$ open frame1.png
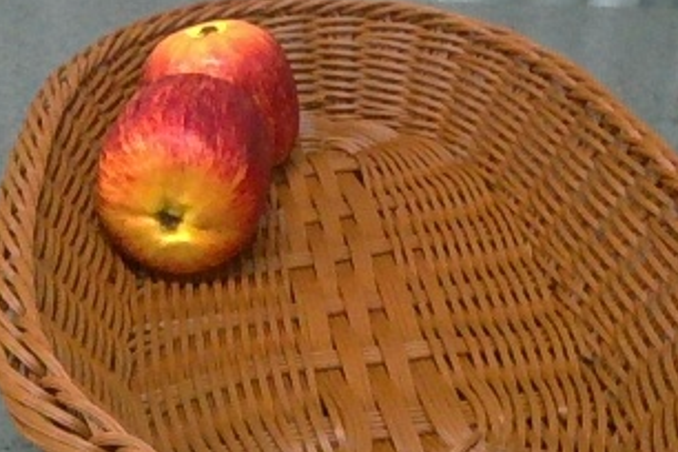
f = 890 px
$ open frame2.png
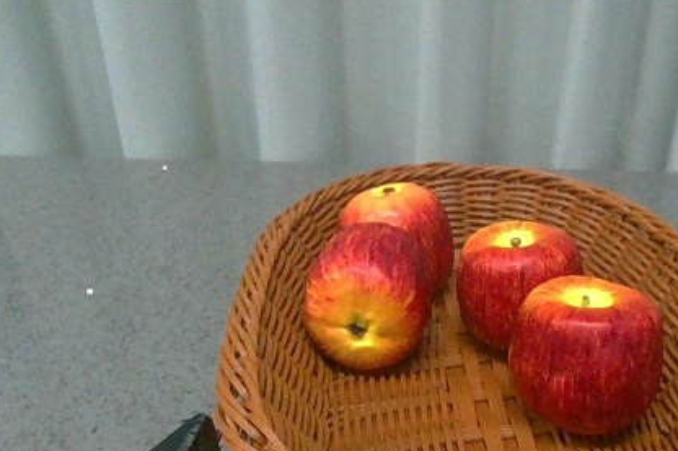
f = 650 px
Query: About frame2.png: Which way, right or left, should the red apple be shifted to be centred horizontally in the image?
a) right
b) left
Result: b
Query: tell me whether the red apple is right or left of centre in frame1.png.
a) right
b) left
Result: b
